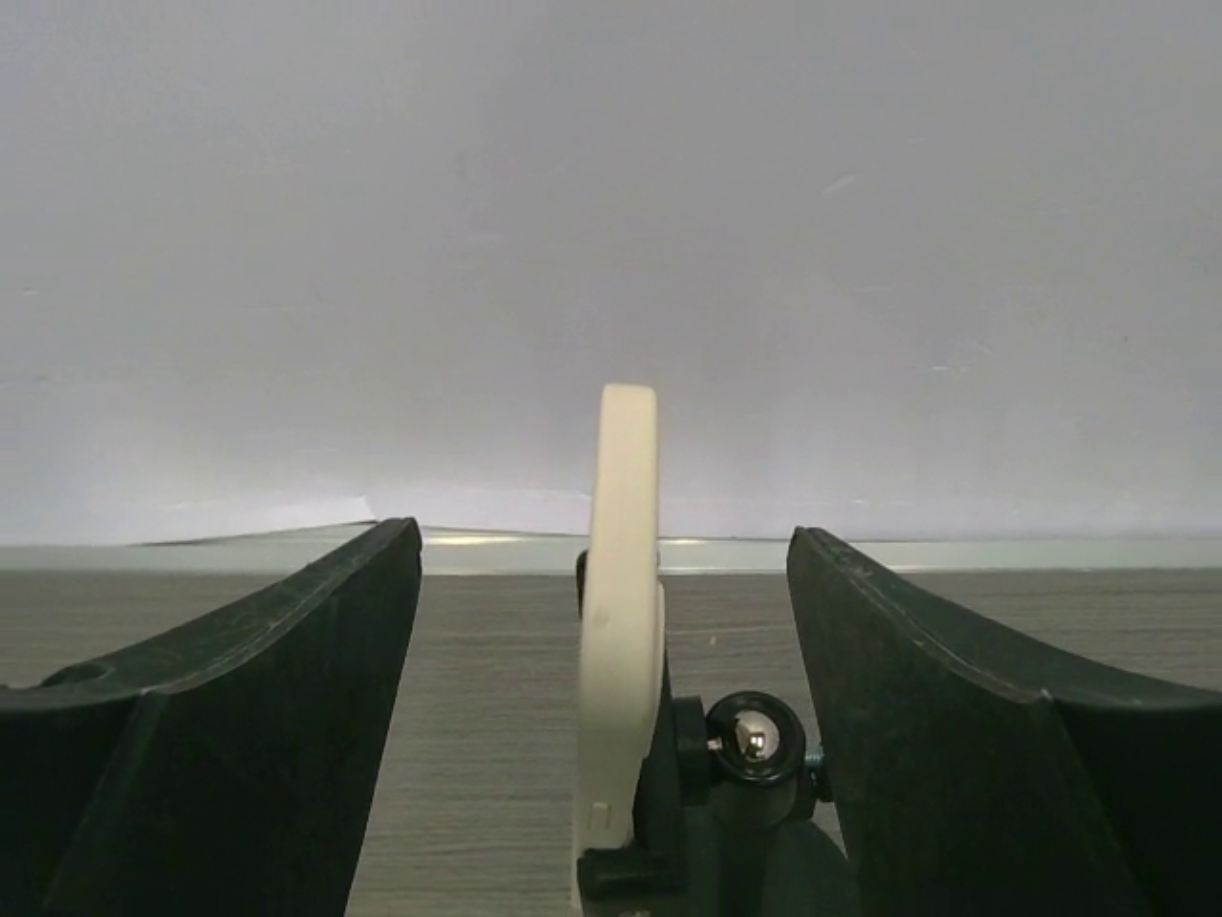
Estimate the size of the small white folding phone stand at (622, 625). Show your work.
Real span ≈ 9.9 cm
Endpoints: (611, 849), (634, 387)
Span in the image = sqrt((634 - 611)^2 + (849 - 387)^2) = 463 px
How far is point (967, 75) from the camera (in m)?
0.30
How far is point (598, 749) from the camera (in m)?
0.13
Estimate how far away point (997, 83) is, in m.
0.30
